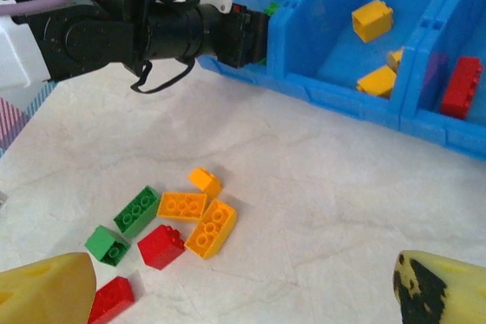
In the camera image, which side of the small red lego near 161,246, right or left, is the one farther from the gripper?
left

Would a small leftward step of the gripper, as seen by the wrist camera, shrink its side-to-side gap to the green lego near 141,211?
yes

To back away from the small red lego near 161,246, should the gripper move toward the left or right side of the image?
right

